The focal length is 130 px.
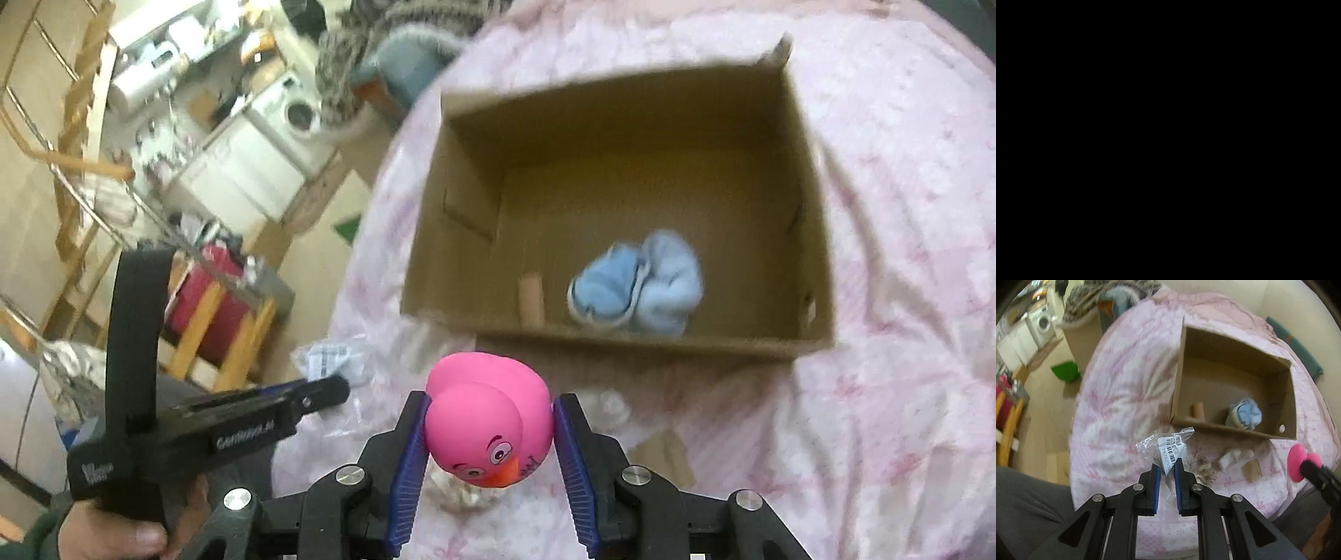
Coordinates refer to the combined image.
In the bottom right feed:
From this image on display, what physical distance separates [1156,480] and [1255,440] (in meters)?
0.281

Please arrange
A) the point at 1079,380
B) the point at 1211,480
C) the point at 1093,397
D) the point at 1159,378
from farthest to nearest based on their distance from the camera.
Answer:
the point at 1079,380
the point at 1159,378
the point at 1093,397
the point at 1211,480

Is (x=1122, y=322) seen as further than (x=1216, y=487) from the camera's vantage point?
Yes

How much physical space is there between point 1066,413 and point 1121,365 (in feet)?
2.568

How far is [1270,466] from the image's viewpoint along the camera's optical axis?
0.764 feet

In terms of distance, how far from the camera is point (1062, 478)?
475 mm

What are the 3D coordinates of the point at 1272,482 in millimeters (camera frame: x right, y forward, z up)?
(240, 211, -128)

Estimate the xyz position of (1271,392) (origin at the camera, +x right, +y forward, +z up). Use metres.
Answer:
(0.295, 0.283, 0.096)

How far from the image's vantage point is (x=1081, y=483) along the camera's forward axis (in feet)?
0.573

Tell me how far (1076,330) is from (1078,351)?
7.69 inches

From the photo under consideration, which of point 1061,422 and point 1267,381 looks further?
point 1061,422

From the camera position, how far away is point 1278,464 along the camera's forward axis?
230 millimetres

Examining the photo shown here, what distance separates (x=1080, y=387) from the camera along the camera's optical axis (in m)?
0.278

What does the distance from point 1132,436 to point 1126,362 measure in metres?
0.208

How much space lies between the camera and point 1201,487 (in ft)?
0.248

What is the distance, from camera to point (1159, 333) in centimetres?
40.4

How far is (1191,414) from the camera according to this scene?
27.7 centimetres
